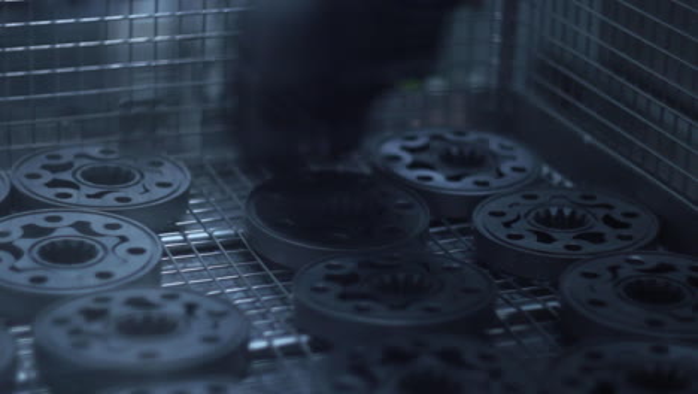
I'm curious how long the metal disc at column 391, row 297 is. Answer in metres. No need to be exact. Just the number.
0.10
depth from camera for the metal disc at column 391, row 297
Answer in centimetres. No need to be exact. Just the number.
102
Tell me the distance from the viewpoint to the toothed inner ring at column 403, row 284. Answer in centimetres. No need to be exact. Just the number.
105
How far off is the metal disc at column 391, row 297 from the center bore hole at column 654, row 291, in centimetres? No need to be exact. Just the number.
14
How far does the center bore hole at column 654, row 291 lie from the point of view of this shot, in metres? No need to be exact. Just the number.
1.05
